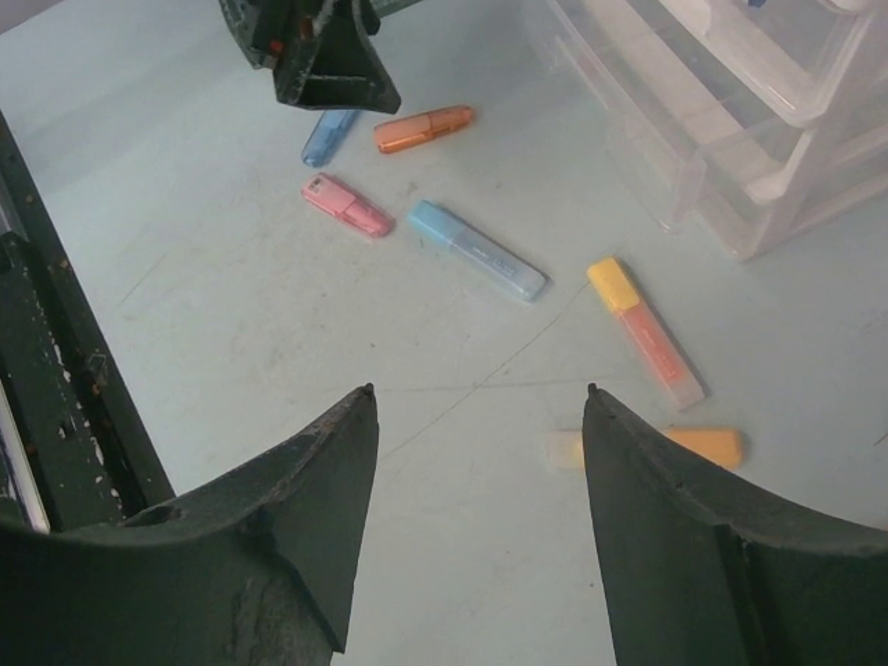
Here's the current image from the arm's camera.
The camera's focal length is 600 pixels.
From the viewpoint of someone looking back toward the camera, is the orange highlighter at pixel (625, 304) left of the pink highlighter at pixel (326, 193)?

Yes.

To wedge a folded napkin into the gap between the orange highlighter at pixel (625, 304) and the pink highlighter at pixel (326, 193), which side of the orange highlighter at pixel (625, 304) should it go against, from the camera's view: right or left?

Left.

